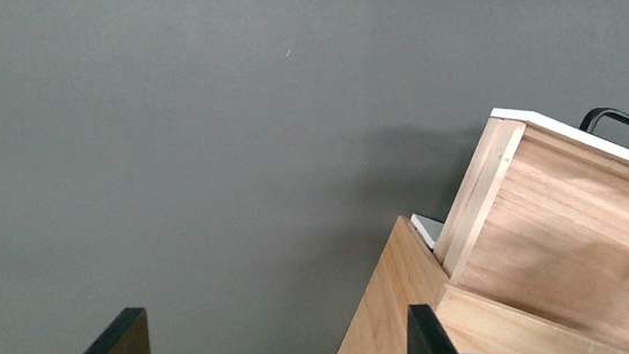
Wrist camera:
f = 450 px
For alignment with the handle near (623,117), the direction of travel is right.
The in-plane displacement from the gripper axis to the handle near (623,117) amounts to 310 mm right and 87 mm up.
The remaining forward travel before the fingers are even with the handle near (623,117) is 263 mm.
